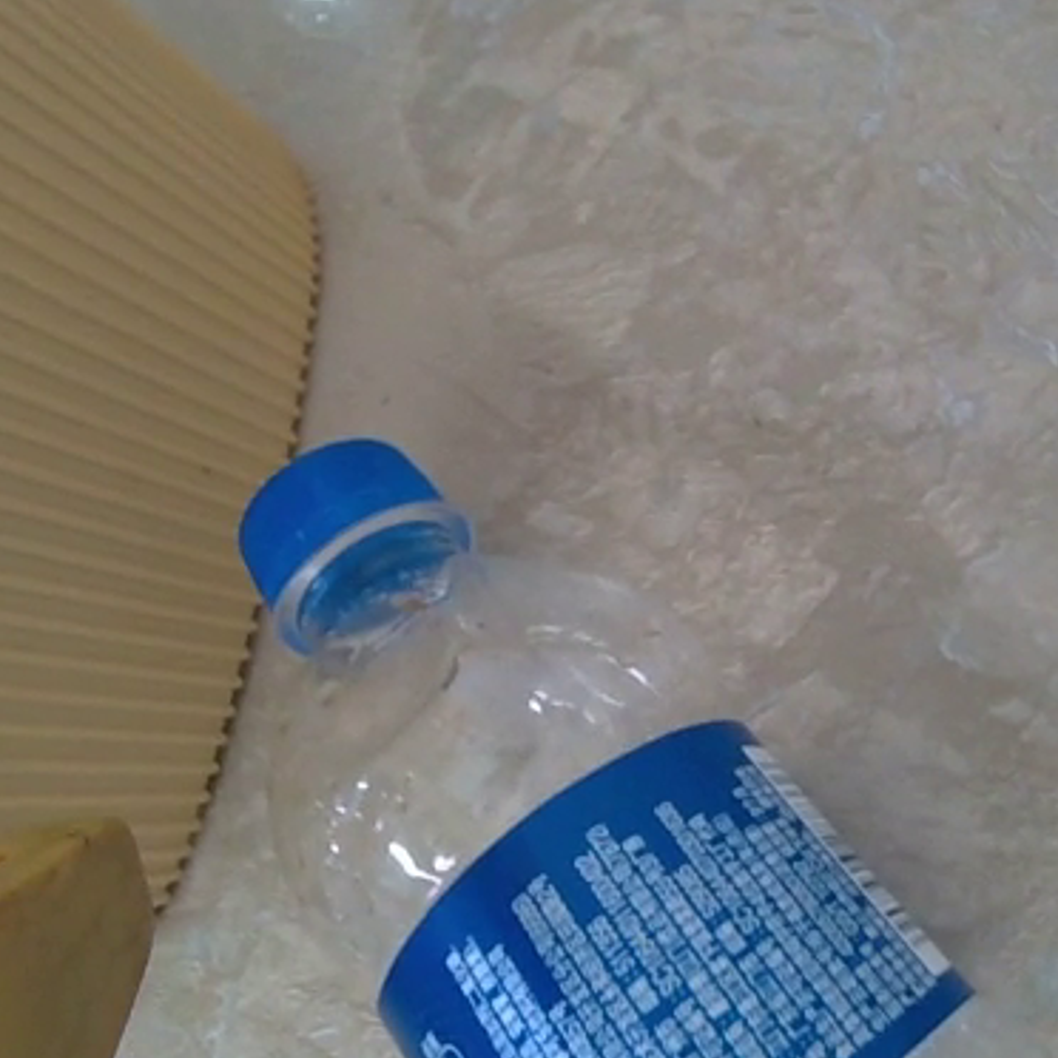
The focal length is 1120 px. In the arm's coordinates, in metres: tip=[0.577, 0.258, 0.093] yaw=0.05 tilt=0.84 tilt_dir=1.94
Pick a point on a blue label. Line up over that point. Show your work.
Blue label: at (672, 974)
Going straight down, the gripper lands at: (795, 865)
Gap right in the picture ≈ -0.009 m
Gap up in the picture ≈ -0.010 m
Picture right, in the arm's axes = (cos(yaw), sin(yaw)) = (cos(0.05), sin(0.05)) = (0.999, 0.050)
Picture up, in the arm's axes = (-sin(yaw), cos(yaw)) = (-0.050, 0.999)
Move = gap right × picture right + gap up × picture up = -0.009 × (0.999, 0.050) + (-0.010) × (-0.050, 0.999) = (-0.008, -0.010) m
New position = tip + move = (0.577, 0.258) + (-0.008, -0.010) = (0.569, 0.248) m
Length of the move = √((-0.008)² + (-0.010)²) = 0.013 m
Lined up before the move (within 0.02 m)? 0.013 < 0.02, so yes
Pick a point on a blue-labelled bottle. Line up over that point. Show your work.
Blue-labelled bottle: at (621, 945)
Going straight down, the gripper lands at: (795, 865)
Gap right in the picture ≈ -0.014 m
Gap up in the picture ≈ -0.007 m
Picture right, in the arm's axes = (cos(yaw), sin(yaw)) = (cos(0.05), sin(0.05)) = (0.999, 0.050)
Picture up, in the arm's axes = (-sin(yaw), cos(yaw)) = (-0.050, 0.999)
Move = gap right × picture right + gap up × picture up = -0.014 × (0.999, 0.050) + (-0.007) × (-0.050, 0.999) = (-0.014, -0.008) m
New position = tip + move = (0.577, 0.258) + (-0.014, -0.008) = (0.563, 0.250) m
Length of the move = √((-0.014)² + (-0.008)²) = 0.016 m
Lined up before the move (within 0.02 m)? 0.016 < 0.02, so yes
